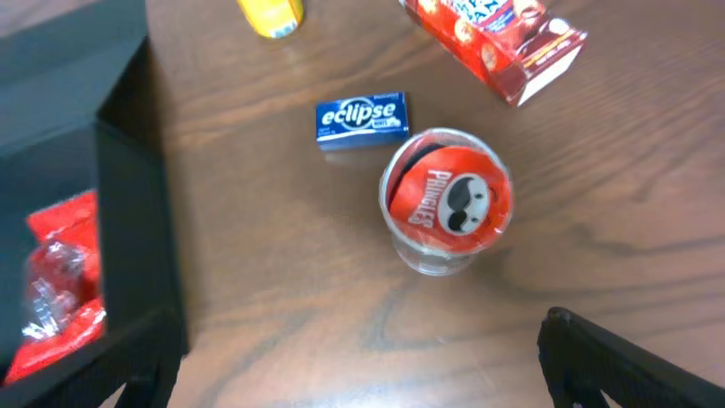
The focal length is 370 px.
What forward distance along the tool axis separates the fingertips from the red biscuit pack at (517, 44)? 23.1 cm.
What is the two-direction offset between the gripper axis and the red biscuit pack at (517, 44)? 11.8 cm right, 6.5 cm up.
